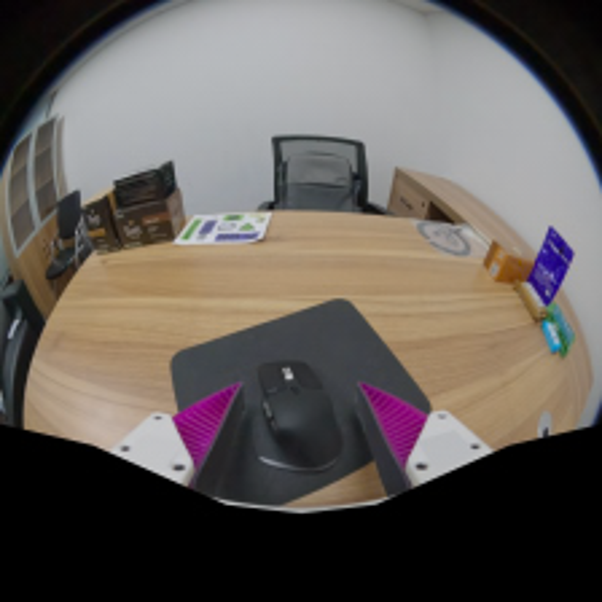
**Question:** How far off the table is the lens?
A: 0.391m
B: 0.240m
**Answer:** B

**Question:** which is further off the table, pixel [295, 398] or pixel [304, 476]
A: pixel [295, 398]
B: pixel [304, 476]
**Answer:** A

